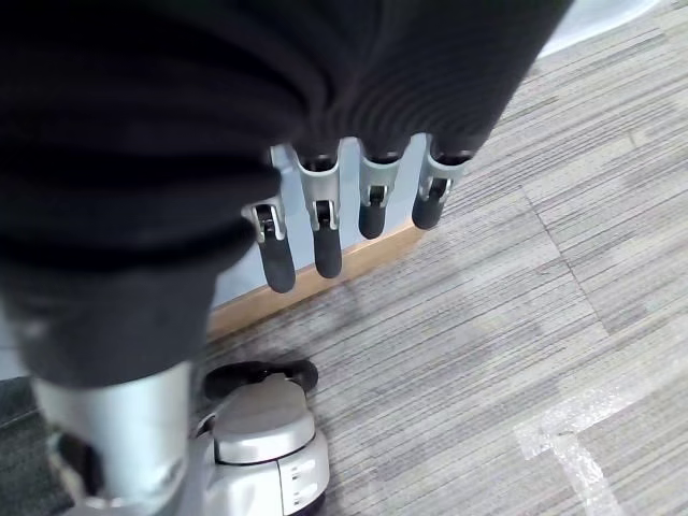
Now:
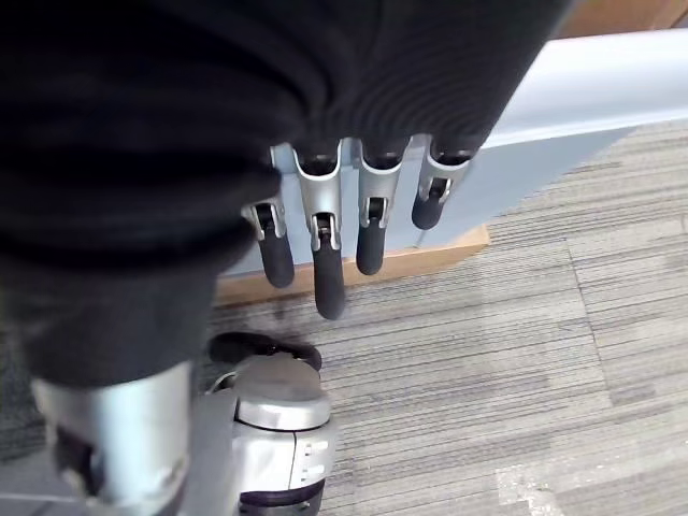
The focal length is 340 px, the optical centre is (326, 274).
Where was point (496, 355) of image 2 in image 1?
[483, 317]
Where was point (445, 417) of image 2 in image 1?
[451, 391]
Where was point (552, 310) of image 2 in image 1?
[526, 259]
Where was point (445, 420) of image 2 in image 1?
[451, 394]
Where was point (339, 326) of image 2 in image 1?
[325, 332]
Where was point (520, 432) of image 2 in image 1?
[526, 385]
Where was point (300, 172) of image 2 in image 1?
on the gripper
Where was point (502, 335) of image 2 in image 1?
[485, 297]
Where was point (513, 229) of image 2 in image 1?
[468, 191]
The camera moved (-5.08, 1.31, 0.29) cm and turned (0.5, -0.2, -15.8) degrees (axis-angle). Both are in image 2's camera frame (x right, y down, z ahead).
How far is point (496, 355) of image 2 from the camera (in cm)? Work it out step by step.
Same point in image 1: (483, 317)
Lens distortion: small
Without the rotation = (483, 317) rotated by (-0.5, 0.2, 15.8) degrees = (467, 361)
Parallax in x = 467 - 496 = -29 px
Pixels from centre = 467 - 326 = 141 px
Depth = (focal length * move right - pixels from centre * move ahead) / parallax = (340 * (-5.08) - 141 * 0.29) / (-29) = (-1727.2 - 40.89) / (-29) = -1768.09 / (-29) = 61.0 cm
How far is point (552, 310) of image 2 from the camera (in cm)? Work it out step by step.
Same point in image 1: (526, 259)
Lens distortion: small
Without the rotation = (526, 259) rotated by (-0.5, 0.2, 15.8) degrees = (524, 317)
Parallax in x = 524 - 552 = -28 px
Pixels from centre = 524 - 326 = 198 px
Depth = (focal length * move right - pixels from centre * move ahead) / parallax = (340 * (-5.08) - 198 * 0.29) / (-28) = (-1727.2 - 57.42) / (-28) = -1784.62 / (-28) = 63.7 cm
